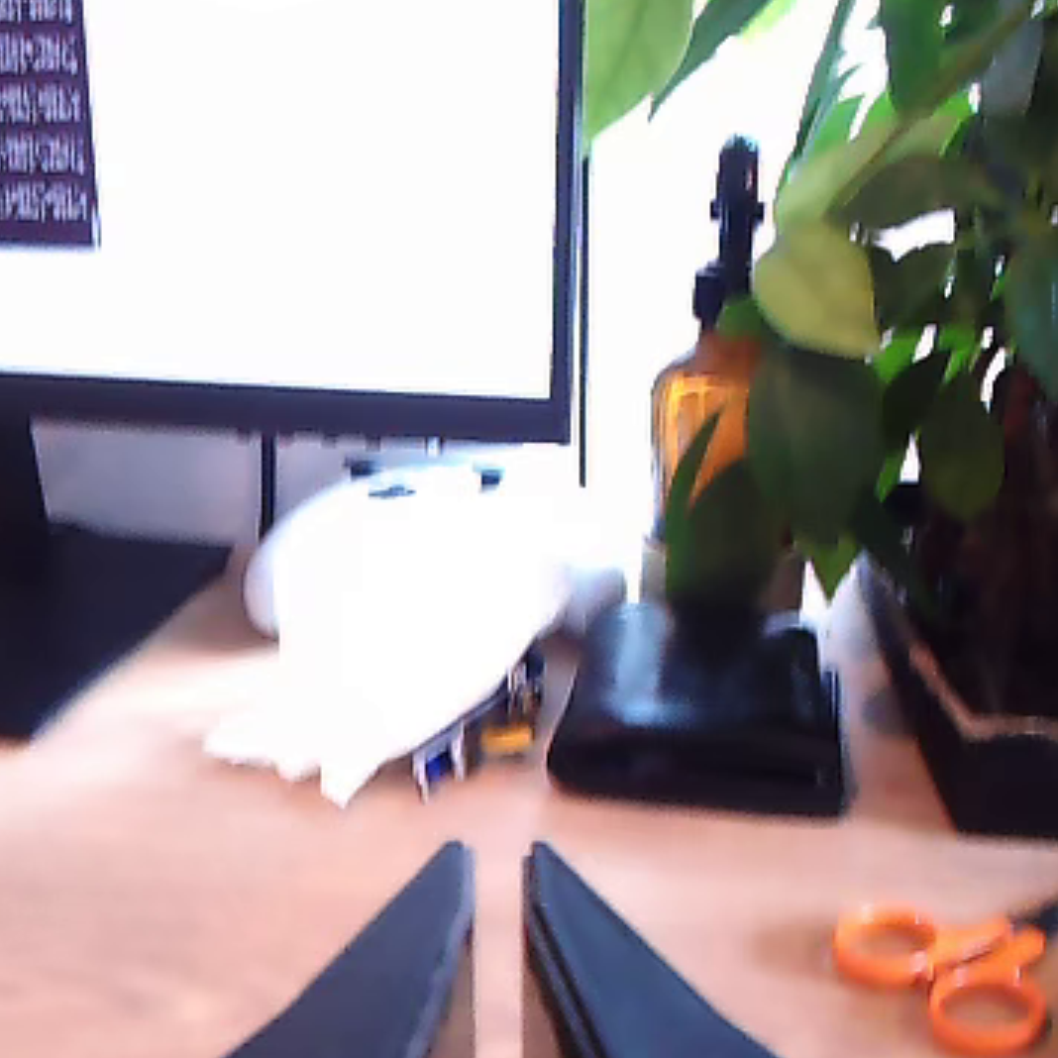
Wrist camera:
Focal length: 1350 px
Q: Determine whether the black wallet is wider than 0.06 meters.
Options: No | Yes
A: Yes
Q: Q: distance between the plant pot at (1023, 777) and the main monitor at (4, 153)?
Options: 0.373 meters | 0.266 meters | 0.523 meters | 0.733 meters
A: 0.373 meters
